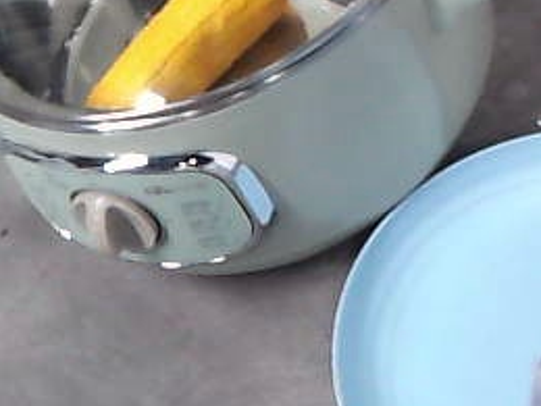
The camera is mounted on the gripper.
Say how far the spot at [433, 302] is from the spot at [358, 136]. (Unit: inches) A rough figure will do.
3 inches.
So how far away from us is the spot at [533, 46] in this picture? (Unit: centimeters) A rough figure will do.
48 centimeters.
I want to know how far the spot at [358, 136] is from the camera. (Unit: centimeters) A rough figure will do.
38 centimeters.
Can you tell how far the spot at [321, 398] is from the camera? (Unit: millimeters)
414 millimeters.
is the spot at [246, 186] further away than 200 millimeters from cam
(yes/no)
Yes.
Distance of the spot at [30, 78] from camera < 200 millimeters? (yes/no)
No.
